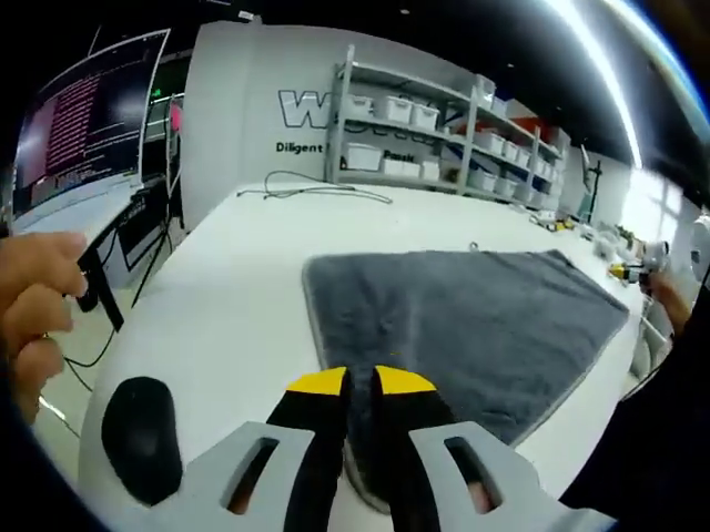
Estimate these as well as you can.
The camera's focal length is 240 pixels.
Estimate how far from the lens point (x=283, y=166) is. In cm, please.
About 240.2 cm from the camera.

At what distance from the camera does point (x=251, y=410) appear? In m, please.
0.134 m or so.

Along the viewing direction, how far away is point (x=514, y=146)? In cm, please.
Its depth is about 249.6 cm.

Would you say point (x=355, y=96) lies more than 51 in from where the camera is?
yes

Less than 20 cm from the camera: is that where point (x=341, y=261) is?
no

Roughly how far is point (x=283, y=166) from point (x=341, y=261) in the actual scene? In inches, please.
I'd say 97.5 in.

